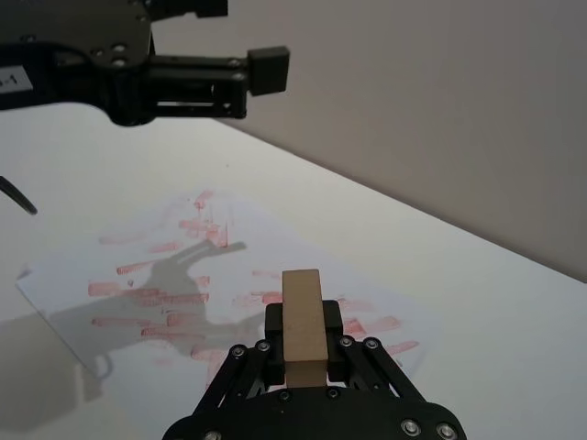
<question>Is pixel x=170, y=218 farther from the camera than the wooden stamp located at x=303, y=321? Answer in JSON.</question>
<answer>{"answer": true}</answer>
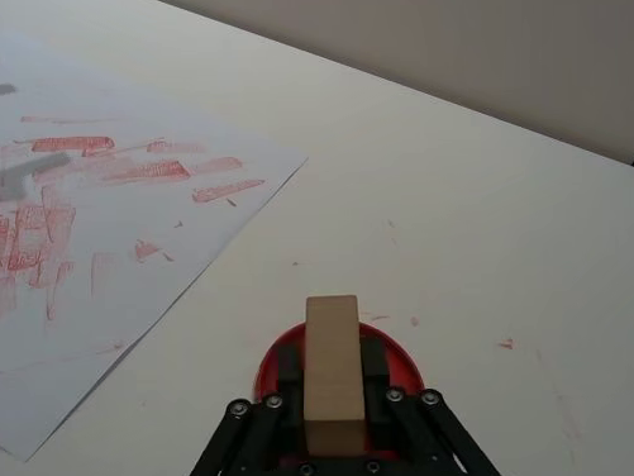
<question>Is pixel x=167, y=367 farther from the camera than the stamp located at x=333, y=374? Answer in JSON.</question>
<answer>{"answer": true}</answer>
